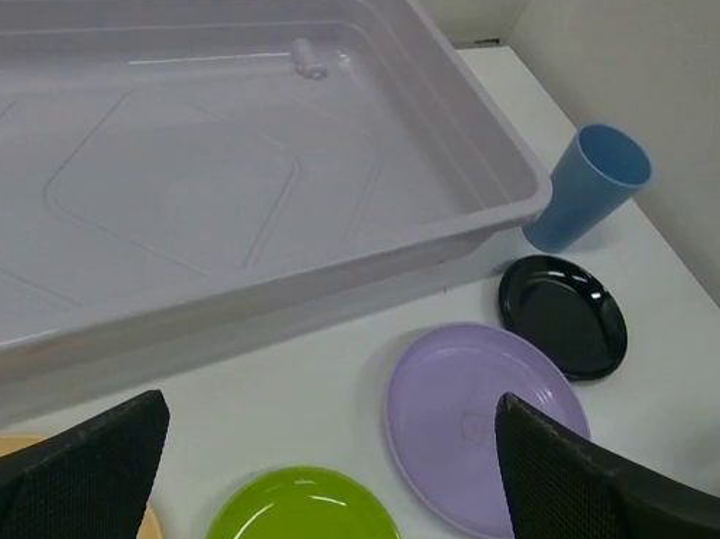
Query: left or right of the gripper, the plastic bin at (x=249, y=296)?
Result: left
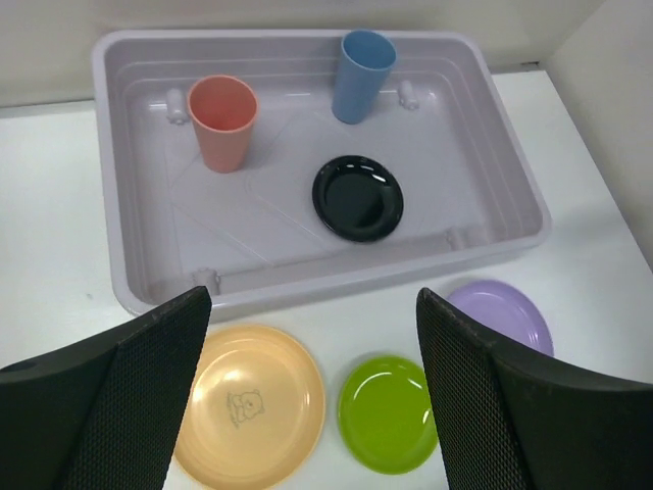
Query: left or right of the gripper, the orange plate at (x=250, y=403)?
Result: left
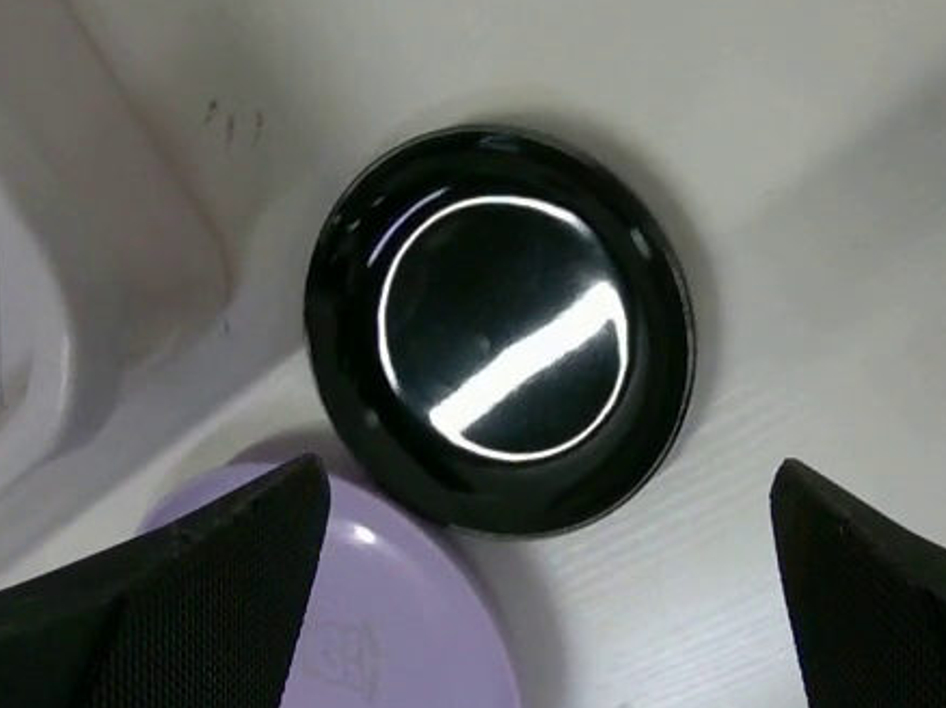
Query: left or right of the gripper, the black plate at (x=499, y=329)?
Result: left
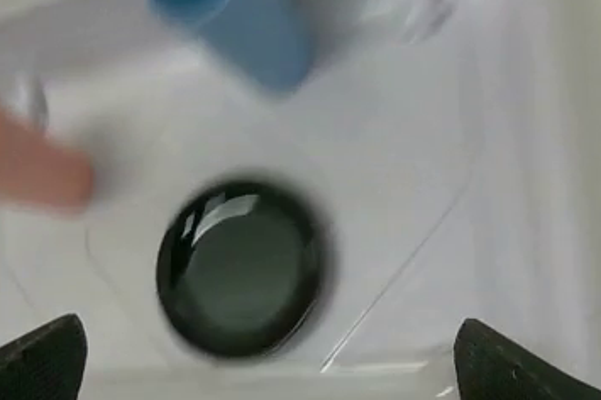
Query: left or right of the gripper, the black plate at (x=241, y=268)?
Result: left
